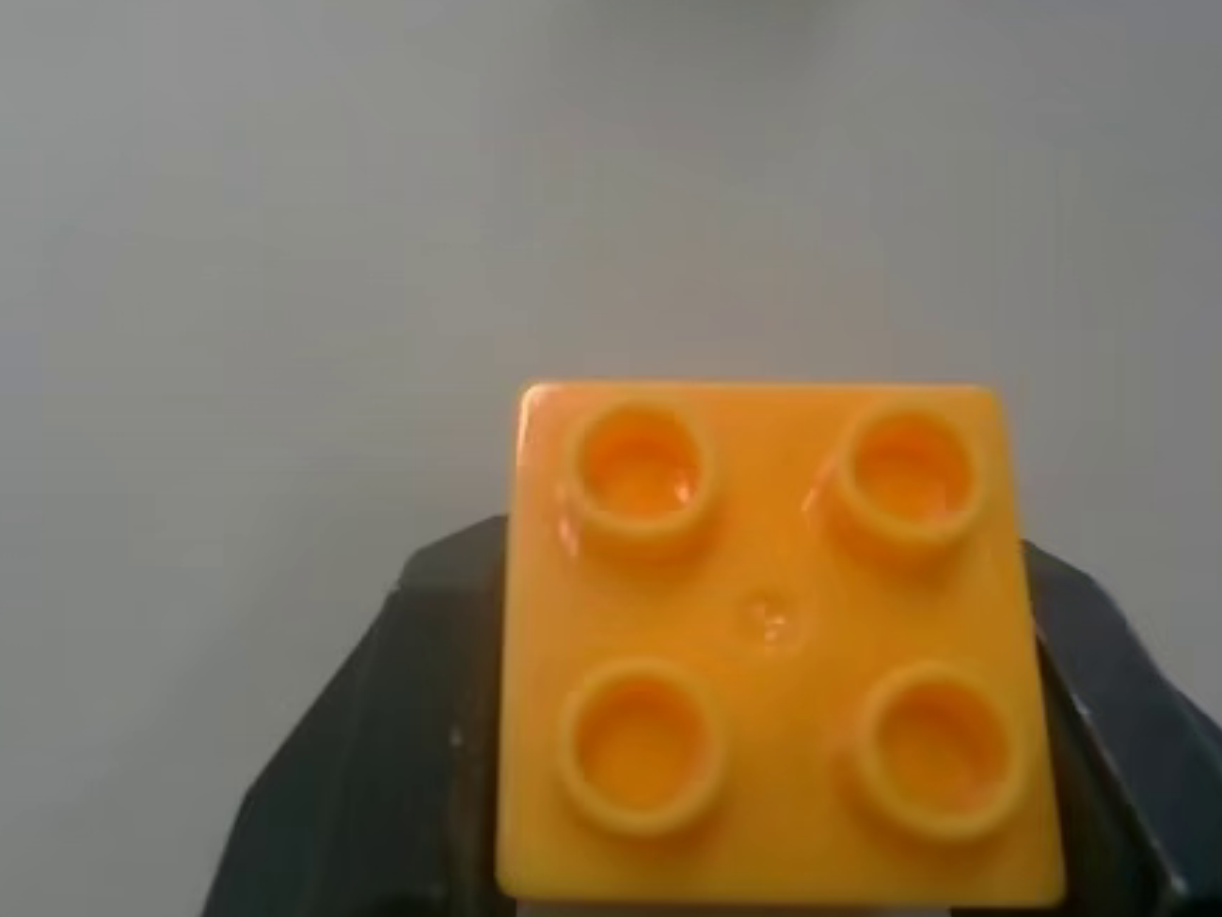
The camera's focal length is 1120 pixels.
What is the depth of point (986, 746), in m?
0.07
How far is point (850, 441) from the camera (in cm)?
7.3
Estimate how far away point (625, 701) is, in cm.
6.8
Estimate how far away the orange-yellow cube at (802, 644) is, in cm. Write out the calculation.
True size ≈ 3.4 cm
Opposite edges: (503, 640), (1033, 648)
Size in the image = √((1033 - 503)² + (648 - 640)²) = 530 px
Distance from the camera = focal length · true size / size in the image = 1120 · 3.4 / 530 = 7.2 cm
